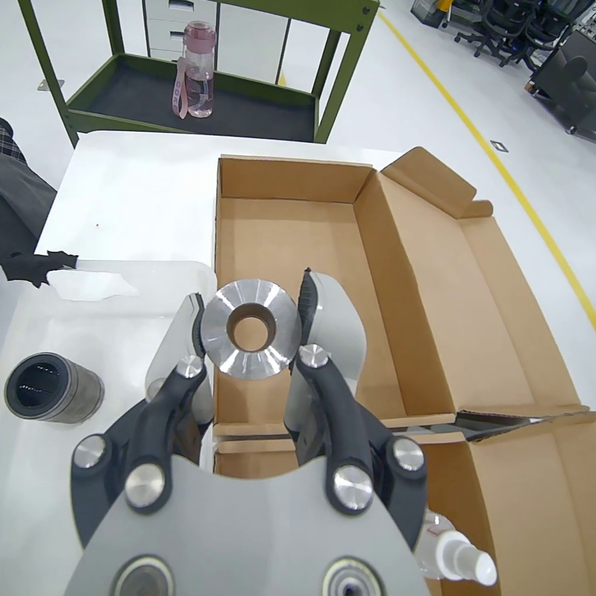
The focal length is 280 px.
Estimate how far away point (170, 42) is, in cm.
133.5
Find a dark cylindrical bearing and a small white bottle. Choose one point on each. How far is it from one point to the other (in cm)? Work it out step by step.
Dark cylindrical bearing: at (50, 373), depth ≈ 23.3 cm
Small white bottle: at (445, 554), depth ≈ 14.5 cm
Gap in the image plane ≈ 29.9 cm
Depth gap = 23.3 - 14.5 = 8.8 cm
Distance = √(gap in the image plane² + depth gap²) = √(29.9² + 8.8²) = 31.2 cm
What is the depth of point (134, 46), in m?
1.63
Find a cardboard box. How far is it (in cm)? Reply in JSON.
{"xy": [458, 332], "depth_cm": 29.0}
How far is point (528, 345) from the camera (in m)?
0.35
